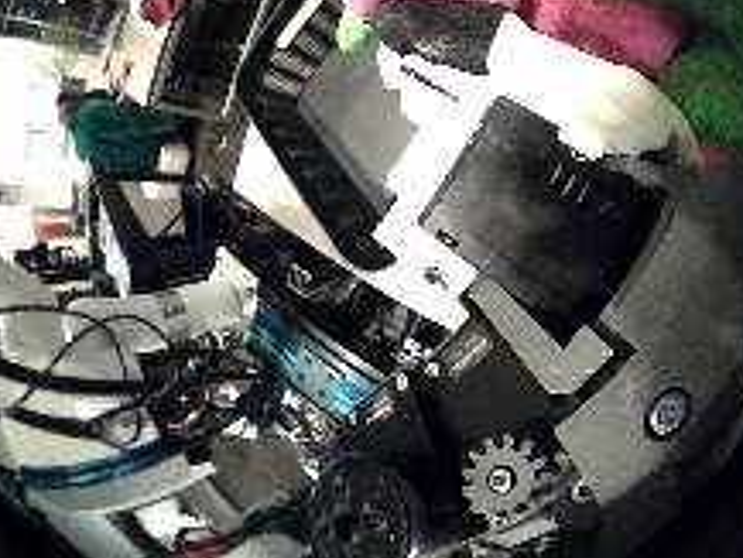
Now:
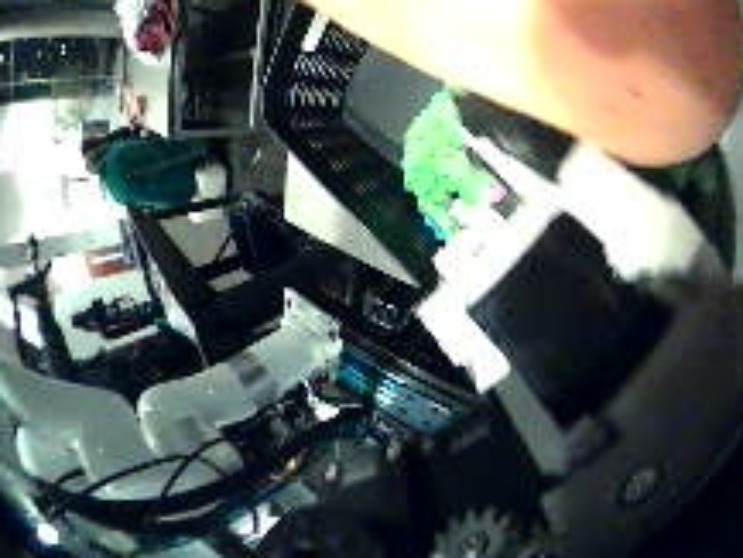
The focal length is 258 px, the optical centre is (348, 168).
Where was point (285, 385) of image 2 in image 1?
[201, 329]
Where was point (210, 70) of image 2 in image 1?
[199, 53]
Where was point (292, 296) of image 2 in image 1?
[224, 254]
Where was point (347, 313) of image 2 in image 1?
[266, 272]
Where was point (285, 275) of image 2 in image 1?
[223, 247]
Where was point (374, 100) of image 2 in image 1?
[325, 97]
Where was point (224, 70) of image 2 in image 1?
[211, 56]
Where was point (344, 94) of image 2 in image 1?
[303, 89]
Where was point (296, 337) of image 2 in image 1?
[219, 286]
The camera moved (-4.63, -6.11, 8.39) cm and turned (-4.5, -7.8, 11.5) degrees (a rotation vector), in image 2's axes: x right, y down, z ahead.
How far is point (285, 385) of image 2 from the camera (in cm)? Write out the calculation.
Match in image 1: (201, 329)
Lens distortion: too large to triangulate
Depth: about 33.2 cm
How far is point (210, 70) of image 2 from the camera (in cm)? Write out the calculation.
Match in image 1: (199, 53)
Lens distortion: too large to triangulate
Depth: about 199.5 cm
